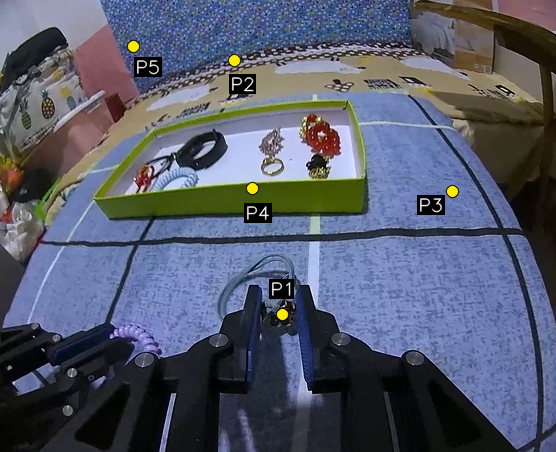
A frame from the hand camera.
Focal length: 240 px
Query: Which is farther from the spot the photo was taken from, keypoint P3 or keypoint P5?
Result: keypoint P5
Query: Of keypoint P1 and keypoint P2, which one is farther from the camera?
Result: keypoint P2
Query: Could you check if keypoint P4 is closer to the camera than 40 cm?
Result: yes
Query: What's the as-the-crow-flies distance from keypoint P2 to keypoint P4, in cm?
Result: 128.0
